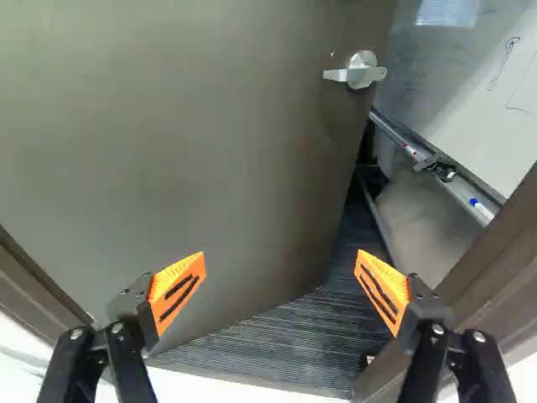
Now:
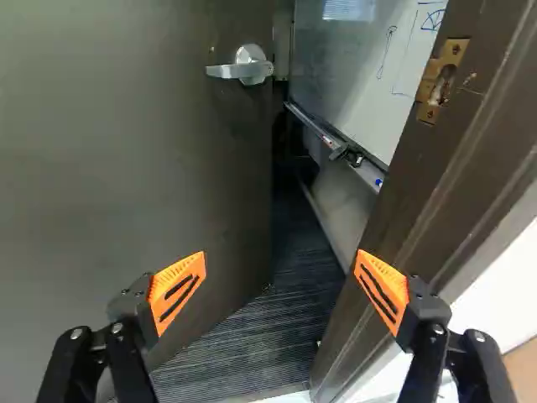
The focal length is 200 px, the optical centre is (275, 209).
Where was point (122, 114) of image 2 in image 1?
[250, 108]
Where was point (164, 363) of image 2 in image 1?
[218, 331]
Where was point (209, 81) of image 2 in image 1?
[320, 84]
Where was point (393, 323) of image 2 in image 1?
on the gripper
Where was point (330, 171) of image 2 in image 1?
[402, 184]
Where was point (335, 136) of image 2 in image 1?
[420, 146]
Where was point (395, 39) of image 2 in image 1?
[517, 50]
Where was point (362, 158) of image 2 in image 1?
[454, 173]
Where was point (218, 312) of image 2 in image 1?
[271, 299]
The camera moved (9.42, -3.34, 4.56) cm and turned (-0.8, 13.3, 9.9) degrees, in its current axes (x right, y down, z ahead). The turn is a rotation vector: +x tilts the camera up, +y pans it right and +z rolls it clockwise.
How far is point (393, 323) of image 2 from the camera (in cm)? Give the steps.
Same point in image 1: it moves with the camera, so can't triangulate
Estimated depth ≈ 12.4 cm
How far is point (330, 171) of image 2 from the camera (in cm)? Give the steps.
Same point in image 1: (402, 184)
Lens distortion: small
With the camera's turn undone = (402, 184) rotated by (0.8, -13.3, -9.9) degrees = (339, 168)
Parallax in x = 339 − 330 = 9 px, too small to triangulate
Estimated depth ≈ 159.6 cm
